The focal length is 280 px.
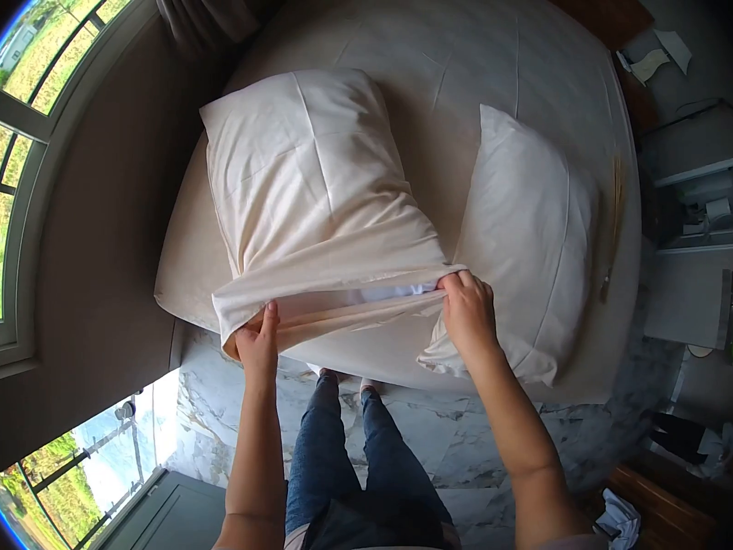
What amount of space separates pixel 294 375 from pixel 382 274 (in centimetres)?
88.7

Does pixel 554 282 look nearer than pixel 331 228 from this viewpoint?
No

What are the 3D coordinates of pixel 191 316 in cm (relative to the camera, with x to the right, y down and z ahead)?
(-43.3, 10.2, 59.6)

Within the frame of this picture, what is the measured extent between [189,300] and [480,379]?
641 mm

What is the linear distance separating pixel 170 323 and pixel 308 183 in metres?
0.909

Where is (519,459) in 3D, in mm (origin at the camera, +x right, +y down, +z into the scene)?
(200, 239, 267)

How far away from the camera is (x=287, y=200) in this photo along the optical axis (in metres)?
0.414

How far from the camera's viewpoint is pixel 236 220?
1.440ft

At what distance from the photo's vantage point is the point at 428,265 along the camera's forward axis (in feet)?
1.275

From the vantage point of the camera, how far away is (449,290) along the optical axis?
35.9cm

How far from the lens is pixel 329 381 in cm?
102.4

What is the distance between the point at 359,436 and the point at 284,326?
0.912 meters

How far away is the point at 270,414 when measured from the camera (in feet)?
1.070

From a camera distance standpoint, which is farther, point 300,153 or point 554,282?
point 554,282

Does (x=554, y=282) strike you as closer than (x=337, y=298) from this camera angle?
No

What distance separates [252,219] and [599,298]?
3.084 feet

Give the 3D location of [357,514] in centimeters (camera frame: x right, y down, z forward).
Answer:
(-1.2, 35.0, 30.2)

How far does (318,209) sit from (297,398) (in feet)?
3.127

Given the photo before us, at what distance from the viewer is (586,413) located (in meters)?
1.222

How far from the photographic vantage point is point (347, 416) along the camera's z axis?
110.7 cm

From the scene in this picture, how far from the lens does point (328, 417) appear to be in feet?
2.284
